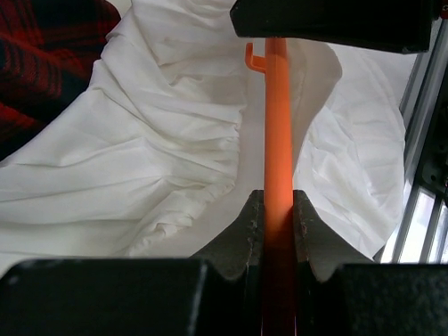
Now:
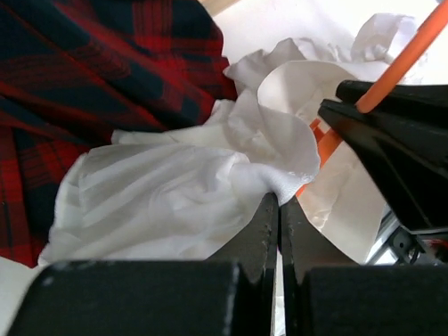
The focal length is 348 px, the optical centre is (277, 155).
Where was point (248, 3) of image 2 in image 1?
out of view
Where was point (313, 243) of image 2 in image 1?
on the gripper
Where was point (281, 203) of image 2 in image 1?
on the gripper
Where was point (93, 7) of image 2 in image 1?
out of view
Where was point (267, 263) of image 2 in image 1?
on the gripper
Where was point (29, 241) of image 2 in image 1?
out of view
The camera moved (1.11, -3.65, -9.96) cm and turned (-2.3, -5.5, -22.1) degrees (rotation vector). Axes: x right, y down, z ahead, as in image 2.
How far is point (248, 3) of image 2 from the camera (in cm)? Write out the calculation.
In image 1: out of view, so can't triangulate
Estimated depth: about 45.2 cm
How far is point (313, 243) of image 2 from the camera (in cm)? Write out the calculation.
In image 1: it moves with the camera, so can't triangulate
Estimated depth: about 8.8 cm
